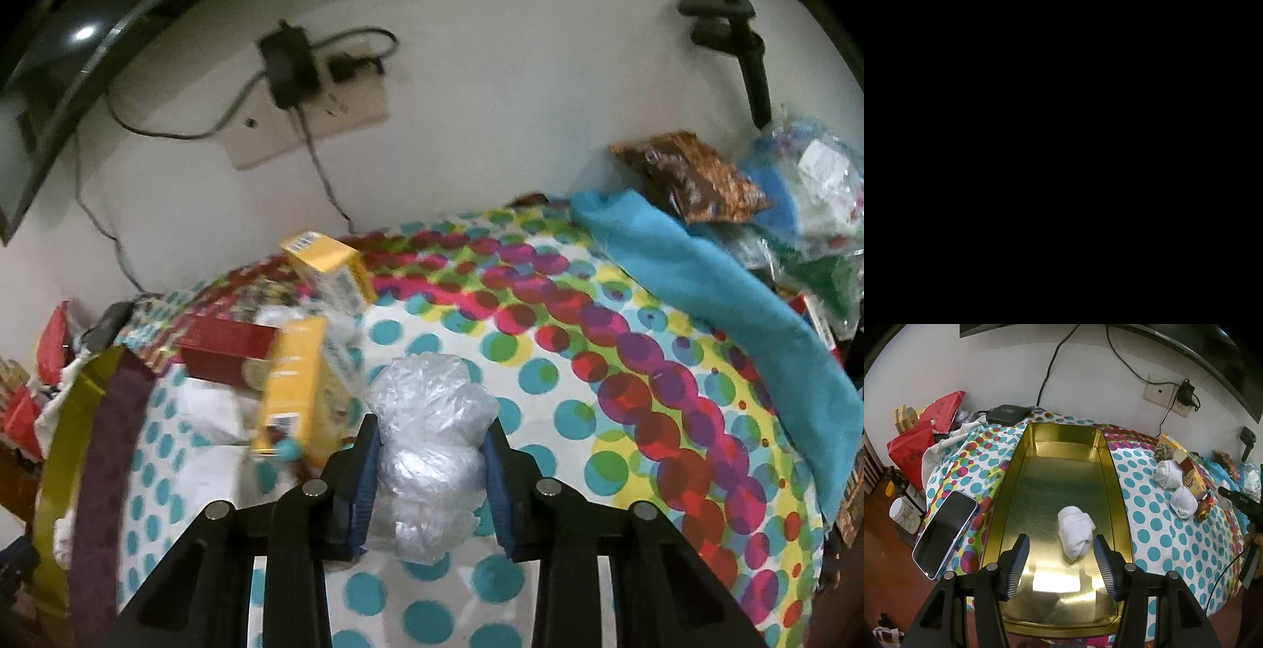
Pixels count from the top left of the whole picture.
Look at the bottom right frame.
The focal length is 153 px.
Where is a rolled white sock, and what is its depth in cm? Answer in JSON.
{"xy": [1075, 533], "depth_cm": 16.0}
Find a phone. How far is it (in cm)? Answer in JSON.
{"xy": [943, 533], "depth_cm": 18.1}
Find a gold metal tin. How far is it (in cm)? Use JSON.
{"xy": [1038, 443], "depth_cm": 32.2}
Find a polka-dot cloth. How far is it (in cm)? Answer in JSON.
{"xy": [1163, 528], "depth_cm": 22.1}
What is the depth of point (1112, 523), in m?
0.218
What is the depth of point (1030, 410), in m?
0.417
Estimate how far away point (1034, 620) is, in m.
0.139
